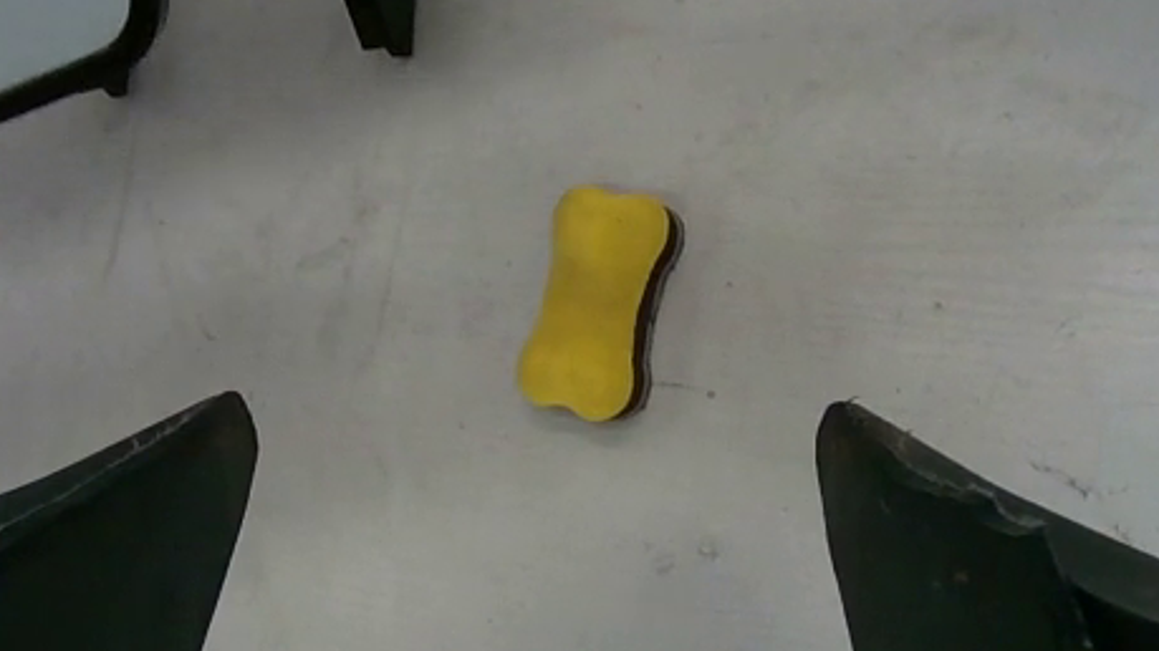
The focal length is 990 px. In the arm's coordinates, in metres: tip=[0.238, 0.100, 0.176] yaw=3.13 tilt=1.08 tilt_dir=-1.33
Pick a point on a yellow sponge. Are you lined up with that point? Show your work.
Yellow sponge: at (614, 243)
Spot straight below the gripper: (782, 439)
Gap right in the picture ≈ -0.047 m
Gap up in the picture ≈ 0.060 m
Picture right, in the arm's axes = (cos(yaw), sin(yaw)) = (cos(3.13), sin(3.13)) = (-1.000, 0.012)
Picture up, in the arm's axes = (-sin(yaw), cos(yaw)) = (-0.012, -1.000)
Move = gap right × picture right + gap up × picture up = -0.047 × (-1.000, 0.012) + 0.060 × (-0.012, -1.000) = (0.046, -0.061) m
New position = tip + move = (0.238, 0.100) + (0.046, -0.061) = (0.284, 0.039) m
Length of the move = √(0.046² + (-0.061)²) = 0.076 m
Lined up (within 0.02 m)? 0.076 ≥ 0.02, so no
